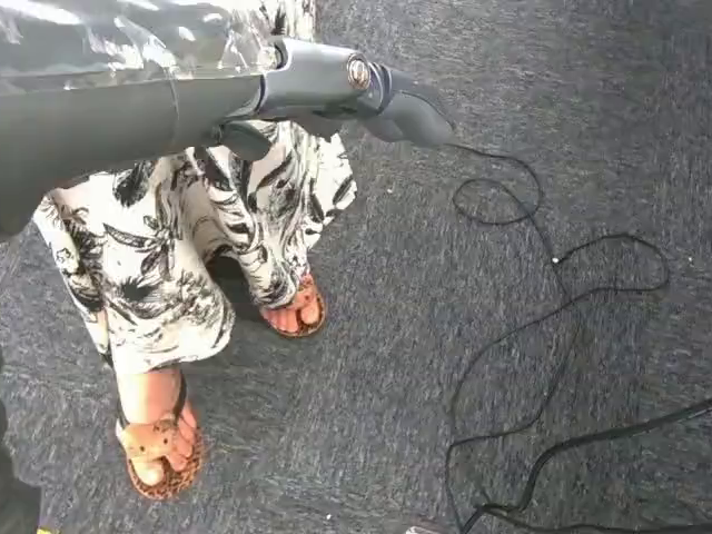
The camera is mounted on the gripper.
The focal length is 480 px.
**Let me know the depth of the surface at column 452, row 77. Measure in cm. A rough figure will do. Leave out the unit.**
90

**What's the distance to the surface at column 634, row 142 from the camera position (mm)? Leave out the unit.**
857

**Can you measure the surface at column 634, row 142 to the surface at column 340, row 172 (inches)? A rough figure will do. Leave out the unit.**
21

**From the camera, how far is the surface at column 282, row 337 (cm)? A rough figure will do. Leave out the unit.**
72

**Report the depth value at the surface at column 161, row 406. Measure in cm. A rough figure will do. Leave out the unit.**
51

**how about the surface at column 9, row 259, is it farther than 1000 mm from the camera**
no

